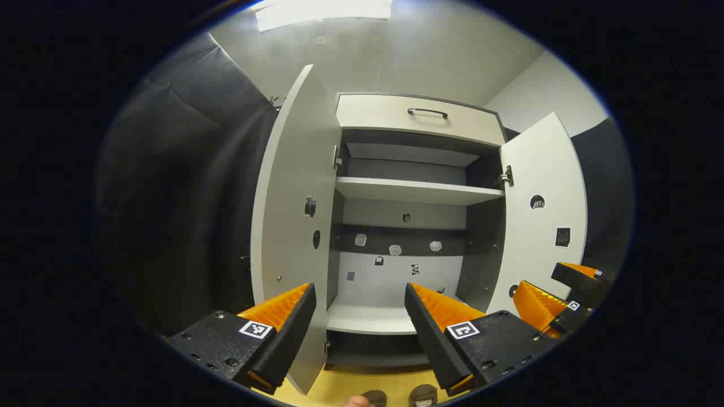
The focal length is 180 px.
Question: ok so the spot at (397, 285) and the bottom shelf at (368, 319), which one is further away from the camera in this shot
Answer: The spot at (397, 285).

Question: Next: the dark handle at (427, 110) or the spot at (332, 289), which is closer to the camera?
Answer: The dark handle at (427, 110).

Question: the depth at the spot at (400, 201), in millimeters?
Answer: 662mm.

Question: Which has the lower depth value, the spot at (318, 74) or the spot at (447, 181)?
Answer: The spot at (318, 74).

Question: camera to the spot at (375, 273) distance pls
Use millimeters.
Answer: 640mm.

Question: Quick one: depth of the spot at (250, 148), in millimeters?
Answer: 682mm.

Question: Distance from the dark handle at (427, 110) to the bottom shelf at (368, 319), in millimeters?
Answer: 751mm.

